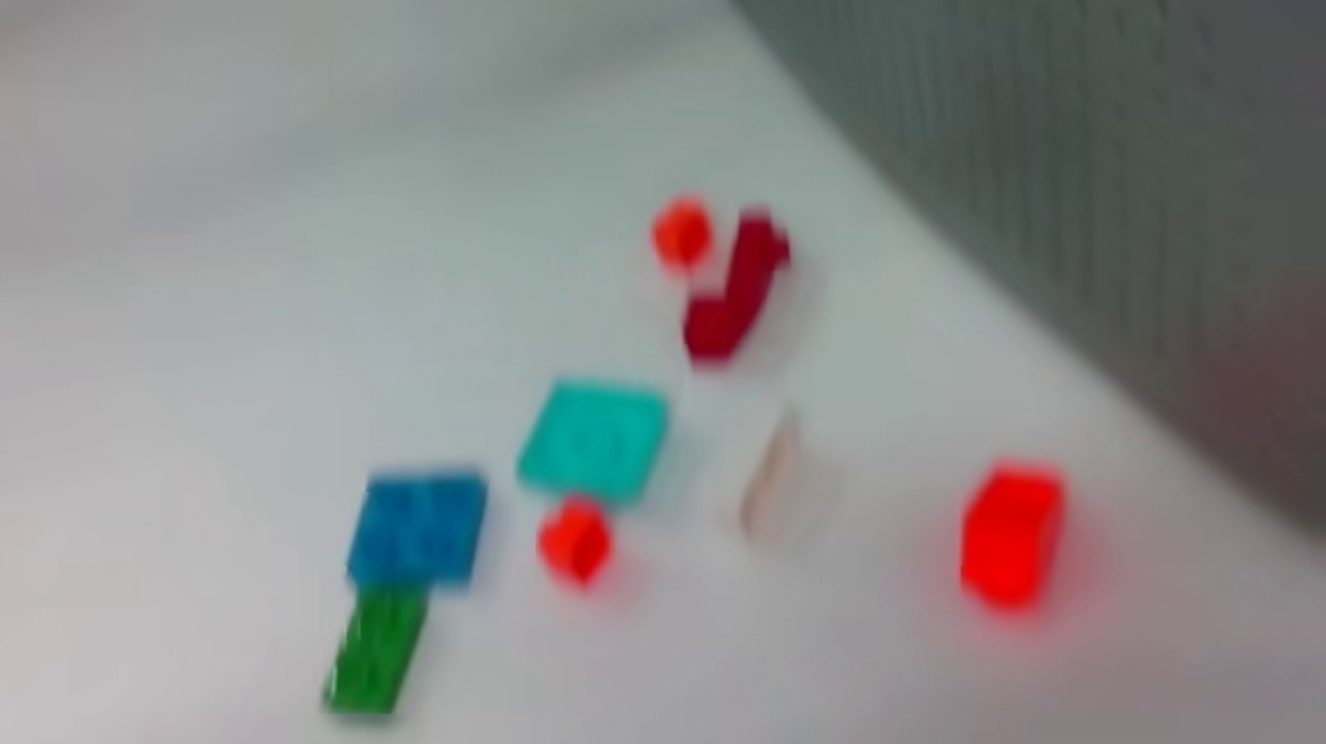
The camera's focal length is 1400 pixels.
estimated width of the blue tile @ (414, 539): 3.4 cm
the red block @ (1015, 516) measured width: 2.1 cm
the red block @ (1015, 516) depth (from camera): 31.1 cm
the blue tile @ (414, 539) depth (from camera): 36.1 cm
